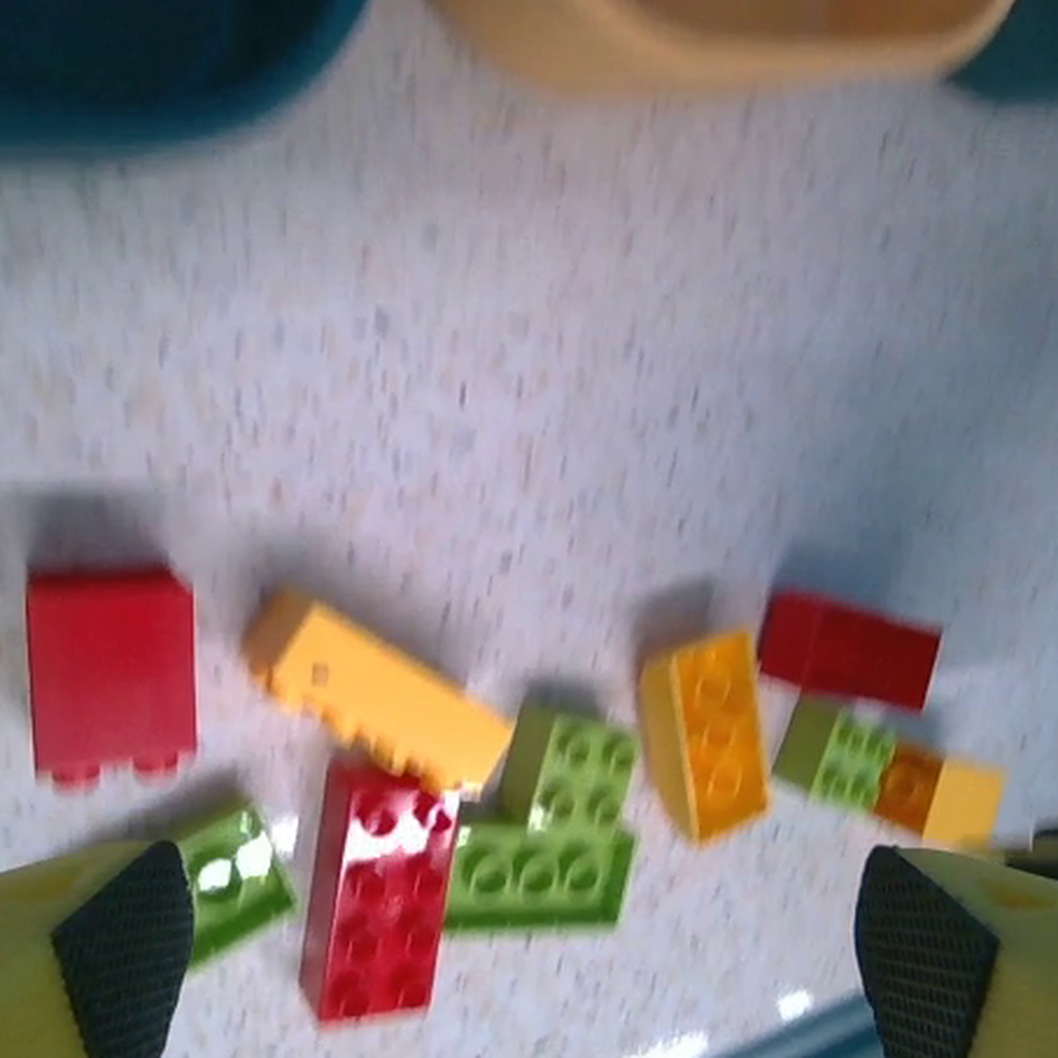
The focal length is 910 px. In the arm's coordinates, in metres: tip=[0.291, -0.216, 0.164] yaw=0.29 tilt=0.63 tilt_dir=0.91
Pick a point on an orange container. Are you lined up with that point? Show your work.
Orange container: pixel (590, 47)
Going straight down, the gripper lands at: (215, 631)
Gap right in the image ≈ 0.073 m
Gap up in the image ≈ 0.132 m
Image right, in the arm's axes = (cos(yaw), sin(yaw)) = (cos(0.29), sin(0.29)) = (0.958, 0.286)
Image up, in the arm's axes = (-sin(yaw), cos(yaw)) = (-0.286, 0.958)
Move = gap right × image right + gap up × image up = 0.073 × (0.958, 0.286) + 0.132 × (-0.286, 0.958) = (0.032, 0.147) m
Target = tip + move = (0.291, -0.216) + (0.032, 0.147) = (0.323, -0.069) m
Length of the move = √(0.032² + 0.147²) = 0.150 m
Lined up (within 0.02 m)? 0.150 ≥ 0.02, so no
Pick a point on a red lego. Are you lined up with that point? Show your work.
Red lego: pixel (108, 635)
Going straight down, the gripper lands at: (215, 631)
Gap right in the image ≈ -0.028 m
Gap up in the image ≈ 0.008 m
Image right, in the arm's axes = (cos(yaw), sin(yaw)) = (cos(0.29), sin(0.29)) = (0.958, 0.286)
Image up, in the arm's axes = (-sin(yaw), cos(yaw)) = (-0.286, 0.958)
Move = gap right × image right + gap up × image up = -0.028 × (0.958, 0.286) + 0.008 × (-0.286, 0.958) = (-0.029, 0.000) m
Target = tip + move = (0.291, -0.216) + (-0.029, 0.000) = (0.262, -0.216) m
Length of the move = √((-0.029)² + 0.000²) = 0.029 m
Lined up (within 0.02 m)? 0.029 ≥ 0.02, so no
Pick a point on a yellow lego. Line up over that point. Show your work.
Yellow lego: pixel (315, 662)
Going straight down, the gripper lands at: (215, 631)
Gap right in the image ≈ 0.015 m
Gap up in the image ≈ -0.002 m
Image right, in the arm's axes = (cos(yaw), sin(yaw)) = (cos(0.29), sin(0.29)) = (0.958, 0.286)
Image up, in the arm's axes = (-sin(yaw), cos(yaw)) = (-0.286, 0.958)
Move = gap right × image right + gap up × image up = 0.015 × (0.958, 0.286) + (-0.002) × (-0.286, 0.958) = (0.015, 0.002) m
Target = tip + move = (0.291, -0.216) + (0.015, 0.002) = (0.306, -0.214) m
Length of the move = √(0.015² + 0.002²) = 0.015 m
Lined up to begin with (within 0.02 m)? 0.015 < 0.02, so yes
